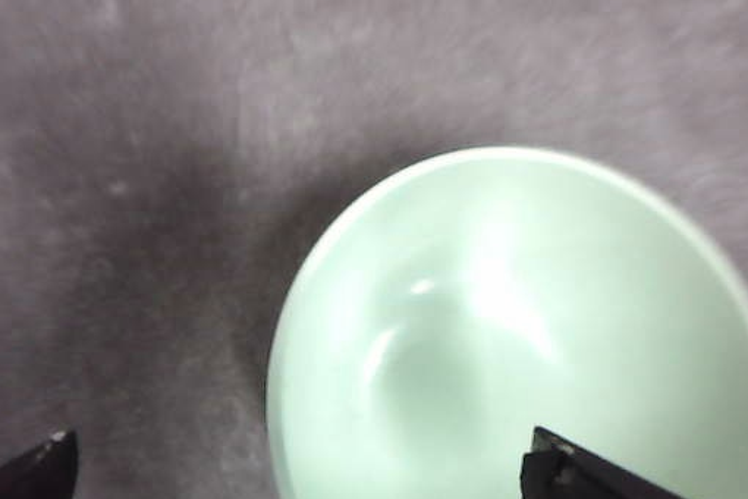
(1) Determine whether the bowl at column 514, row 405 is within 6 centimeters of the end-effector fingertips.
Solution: No.
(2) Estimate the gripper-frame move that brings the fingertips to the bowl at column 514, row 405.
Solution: Right by 6.8 centimeters / down by 3.1 centimeters / forward by 7.8 centimeters.
